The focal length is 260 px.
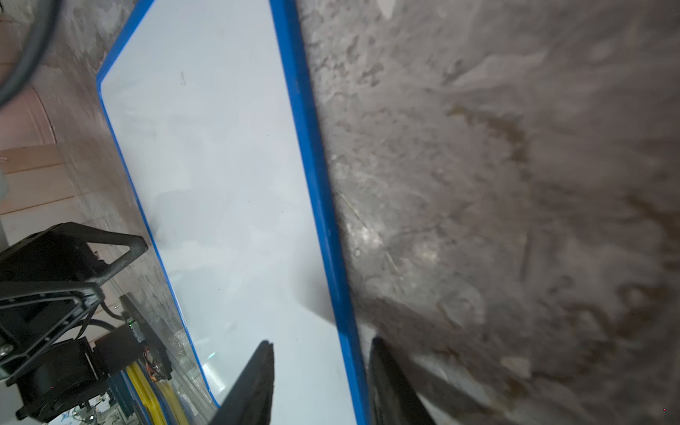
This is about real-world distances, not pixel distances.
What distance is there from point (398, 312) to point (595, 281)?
0.159 ft

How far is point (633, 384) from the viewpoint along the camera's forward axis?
0.188 feet

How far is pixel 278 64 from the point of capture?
7.8 centimetres

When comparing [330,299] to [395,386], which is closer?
[395,386]

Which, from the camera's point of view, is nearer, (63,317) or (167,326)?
(63,317)

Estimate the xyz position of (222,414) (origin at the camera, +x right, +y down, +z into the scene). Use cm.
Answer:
(-2.8, 4.5, 6.2)

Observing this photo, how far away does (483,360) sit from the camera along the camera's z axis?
0.248 ft

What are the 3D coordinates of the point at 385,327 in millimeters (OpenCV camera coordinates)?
(15, 37, 94)

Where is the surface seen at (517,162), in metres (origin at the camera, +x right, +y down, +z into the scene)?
(0.036, -0.010, 0.055)

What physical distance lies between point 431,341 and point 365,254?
31mm

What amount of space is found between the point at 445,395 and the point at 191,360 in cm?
31.9

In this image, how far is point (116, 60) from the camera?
0.152m

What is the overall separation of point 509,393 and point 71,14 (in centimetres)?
32.1

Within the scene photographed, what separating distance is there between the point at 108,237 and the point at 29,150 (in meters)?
0.453

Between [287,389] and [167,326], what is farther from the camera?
[167,326]

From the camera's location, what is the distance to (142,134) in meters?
0.162

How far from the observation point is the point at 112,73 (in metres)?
0.163

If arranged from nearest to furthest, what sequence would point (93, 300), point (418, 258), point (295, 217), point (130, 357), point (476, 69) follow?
point (476, 69) < point (418, 258) < point (295, 217) < point (93, 300) < point (130, 357)

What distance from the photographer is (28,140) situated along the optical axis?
0.404 metres

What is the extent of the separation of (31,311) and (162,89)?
0.185 metres

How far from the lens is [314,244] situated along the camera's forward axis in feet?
0.319

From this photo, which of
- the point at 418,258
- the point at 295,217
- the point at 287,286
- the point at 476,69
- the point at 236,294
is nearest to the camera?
the point at 476,69

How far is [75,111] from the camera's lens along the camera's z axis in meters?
0.275
